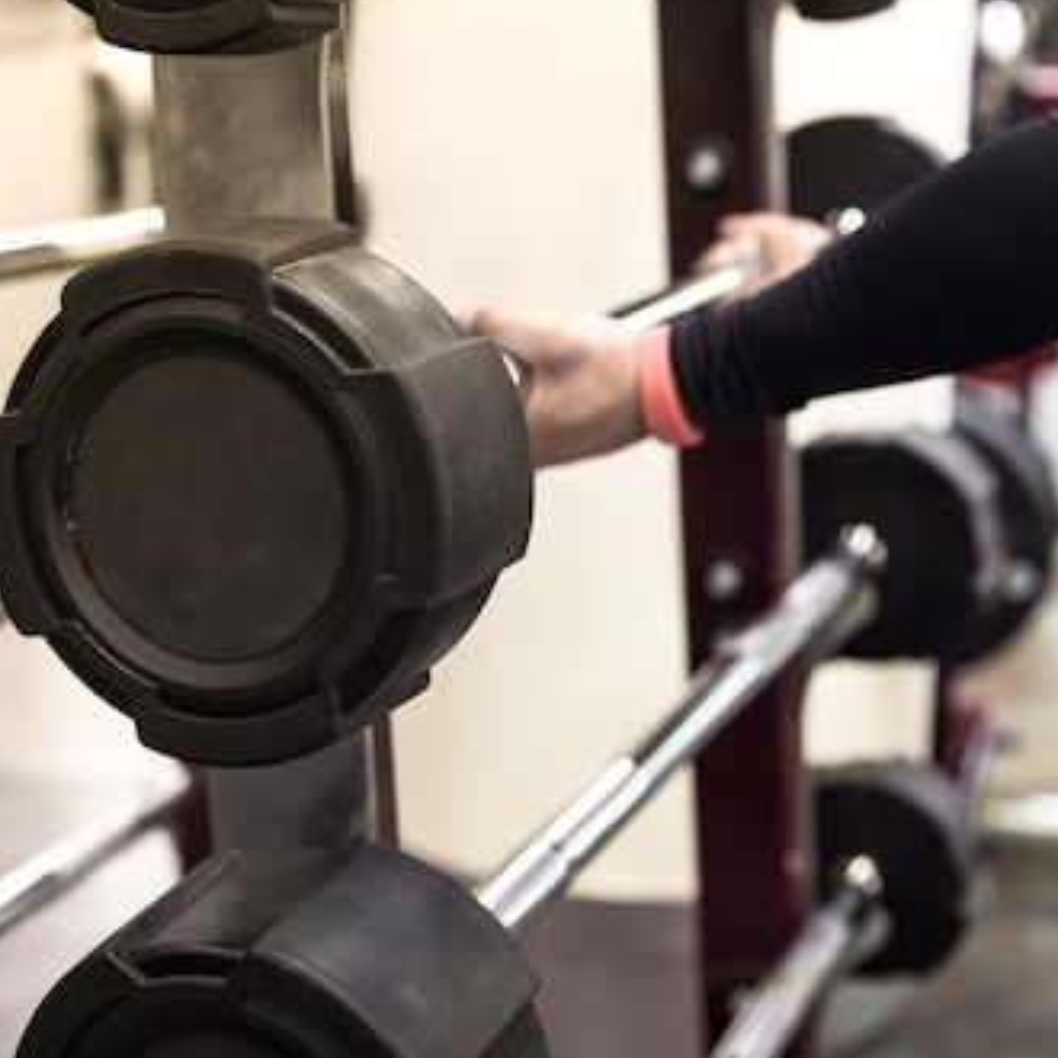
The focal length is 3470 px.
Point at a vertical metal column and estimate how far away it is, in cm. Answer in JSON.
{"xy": [270, 177], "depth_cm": 147.2}
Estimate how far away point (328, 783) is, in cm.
154.4
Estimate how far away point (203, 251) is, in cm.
135.0
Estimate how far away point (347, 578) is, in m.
1.348
